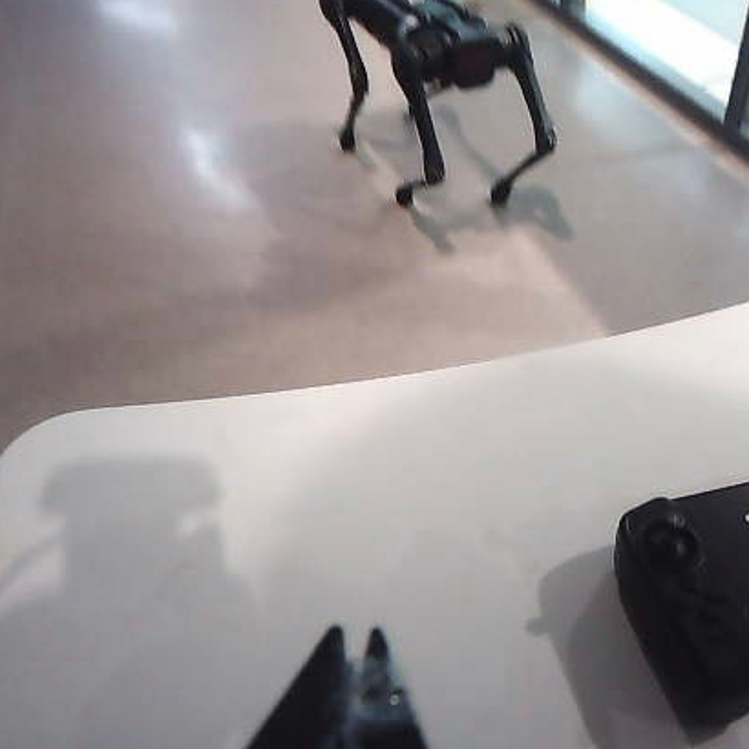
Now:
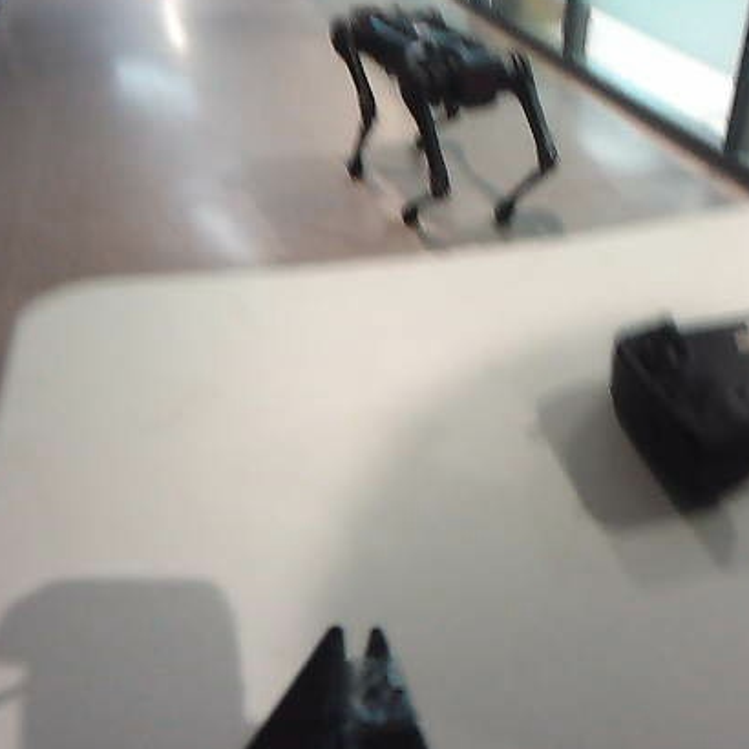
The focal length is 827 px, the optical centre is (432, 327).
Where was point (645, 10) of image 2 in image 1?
out of view
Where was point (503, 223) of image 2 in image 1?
[499, 205]
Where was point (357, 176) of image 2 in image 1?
[349, 148]
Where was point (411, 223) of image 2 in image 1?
[406, 205]
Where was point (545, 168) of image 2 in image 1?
[543, 152]
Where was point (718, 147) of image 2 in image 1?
[720, 116]
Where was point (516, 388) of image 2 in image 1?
[517, 561]
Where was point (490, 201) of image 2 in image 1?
[486, 181]
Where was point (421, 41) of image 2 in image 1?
[414, 13]
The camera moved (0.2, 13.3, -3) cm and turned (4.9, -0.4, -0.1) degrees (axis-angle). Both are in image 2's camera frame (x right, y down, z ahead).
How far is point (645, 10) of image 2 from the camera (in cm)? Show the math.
Same point in image 1: out of view, so can't triangulate
Estimated depth ≈ 266.5 cm
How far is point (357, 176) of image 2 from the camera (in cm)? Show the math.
Same point in image 1: (349, 148)
Lens distortion: small
Without the rotation = (349, 148) rotated by (-4.9, 0.4, 0.1) degrees = (356, 221)
Parallax in y = 221 − 176 = 45 px
Pixels from centre = 221 − 327 = -106 px
Depth = (focal length × move down − pixels from centre × move ahead) ÷ parallax = (827 × 13.3 − (-106) × (-3)) ÷ 45 = (10999.1 − 318) ÷ 45 = 10681.1 ÷ 45 = 237.4 cm
